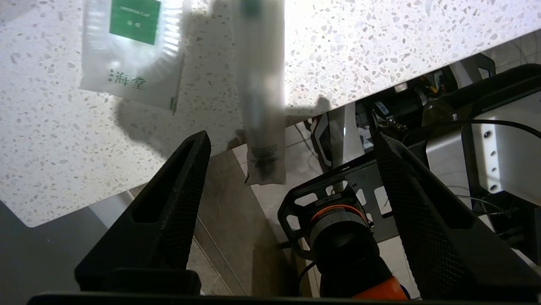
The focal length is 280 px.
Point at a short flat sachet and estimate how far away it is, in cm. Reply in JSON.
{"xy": [132, 51], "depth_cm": 18.8}
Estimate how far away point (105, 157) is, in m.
0.23
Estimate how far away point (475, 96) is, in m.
0.43
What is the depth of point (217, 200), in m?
0.82
